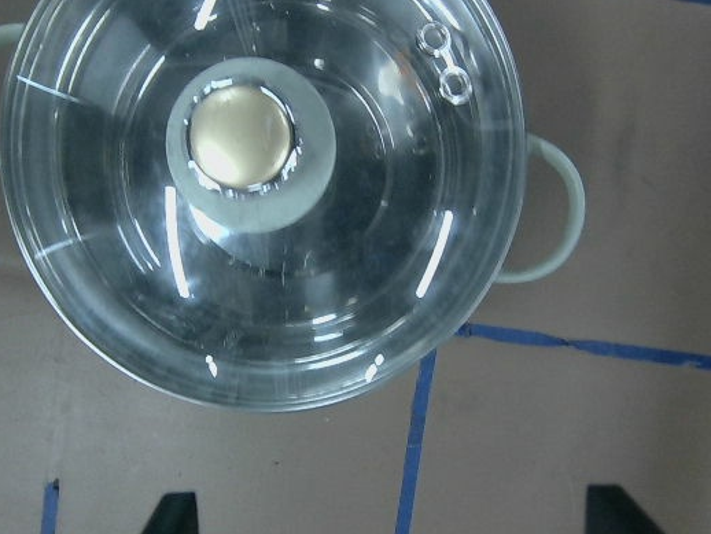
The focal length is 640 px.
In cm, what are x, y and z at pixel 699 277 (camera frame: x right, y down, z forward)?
(23.3, 0.7, 43.7)

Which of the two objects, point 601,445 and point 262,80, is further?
point 601,445

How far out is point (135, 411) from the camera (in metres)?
0.438

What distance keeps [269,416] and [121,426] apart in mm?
103

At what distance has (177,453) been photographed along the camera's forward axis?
440mm

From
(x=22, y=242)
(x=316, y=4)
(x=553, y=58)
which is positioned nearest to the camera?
(x=22, y=242)

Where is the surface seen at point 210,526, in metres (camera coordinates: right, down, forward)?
(-0.101, 0.181, 0.442)

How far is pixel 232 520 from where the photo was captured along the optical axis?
443 mm

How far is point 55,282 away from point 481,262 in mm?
202

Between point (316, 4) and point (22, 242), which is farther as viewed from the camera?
point (316, 4)

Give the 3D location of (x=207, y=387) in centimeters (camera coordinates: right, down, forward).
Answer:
(-7.1, 5.8, 30.7)

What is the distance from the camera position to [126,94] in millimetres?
347

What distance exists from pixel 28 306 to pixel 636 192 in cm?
42.1

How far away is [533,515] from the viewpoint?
445 mm

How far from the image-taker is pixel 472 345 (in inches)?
17.23

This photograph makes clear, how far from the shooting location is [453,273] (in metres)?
0.311

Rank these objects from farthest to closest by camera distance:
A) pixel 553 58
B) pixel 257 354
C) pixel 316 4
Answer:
pixel 553 58 → pixel 316 4 → pixel 257 354

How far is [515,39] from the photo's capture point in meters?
0.426

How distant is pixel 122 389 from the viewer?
0.438 meters

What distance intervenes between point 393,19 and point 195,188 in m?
0.149

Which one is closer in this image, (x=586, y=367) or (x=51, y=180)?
(x=51, y=180)

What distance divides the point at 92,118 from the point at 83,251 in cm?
7.1

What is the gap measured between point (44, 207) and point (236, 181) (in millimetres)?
122
